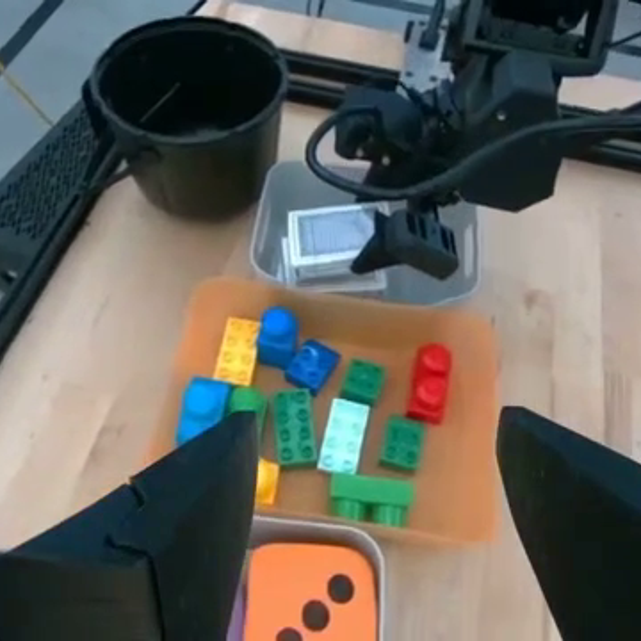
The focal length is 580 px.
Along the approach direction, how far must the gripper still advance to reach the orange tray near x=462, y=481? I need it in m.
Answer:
It's 0.308 meters.
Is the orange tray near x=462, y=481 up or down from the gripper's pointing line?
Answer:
It's down in the gripper's frame.
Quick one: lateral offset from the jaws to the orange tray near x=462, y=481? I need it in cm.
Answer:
Probably 10.5 centimeters right.
